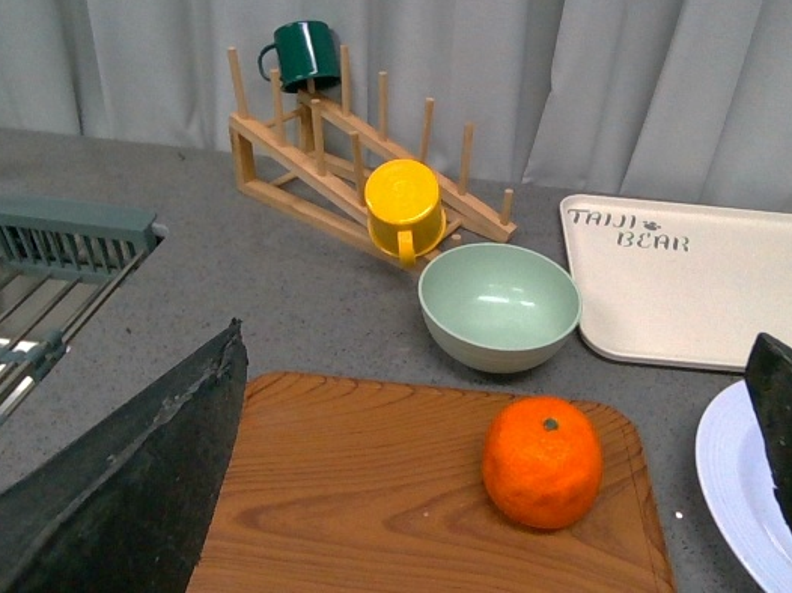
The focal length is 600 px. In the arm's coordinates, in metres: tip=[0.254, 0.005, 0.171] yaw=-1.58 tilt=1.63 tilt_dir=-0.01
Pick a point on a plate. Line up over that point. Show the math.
Plate: pixel (729, 446)
Going straight down, the gripper lands: below the image
Error right in the image ≈ 0.201 m
Error up in the image ≈ 0.224 m
Image right, in the arm's axes = (cos(yaw), sin(yaw)) = (cos(-1.58), sin(-1.58)) = (-0.009, -1.000)
Image up, in the arm's axes = (-sin(yaw), cos(yaw)) = (1.000, -0.009)
Move = error right × image right + error up × image up = 0.201 × (-0.009, -1.000) + 0.224 × (1.000, -0.009) = (0.222, -0.203) m
Goal = tip + move = (0.254, 0.005) + (0.222, -0.203) = (0.476, -0.198) m
Length of the move = √(0.222² + (-0.203)²) = 0.301 m
Lined up before the move (within 0.02 m)? 0.301 ≥ 0.02, so no
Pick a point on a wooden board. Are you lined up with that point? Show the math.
Wooden board: pixel (354, 488)
Going straight down, the gripper lands: below the image
Error right in the image ≈ -0.056 m
Error up in the image ≈ 0.195 m
Image right, in the arm's axes = (cos(yaw), sin(yaw)) = (cos(-1.58), sin(-1.58)) = (-0.009, -1.000)
Image up, in the arm's axes = (-sin(yaw), cos(yaw)) = (1.000, -0.009)
Move = error right × image right + error up × image up = -0.056 × (-0.009, -1.000) + 0.195 × (1.000, -0.009) = (0.196, 0.054) m
Goal = tip + move = (0.254, 0.005) + (0.196, 0.054) = (0.450, 0.059) m
Length of the move = √(0.196² + 0.054²) = 0.203 m
Lined up (within 0.02 m)? 0.203 ≥ 0.02, so no
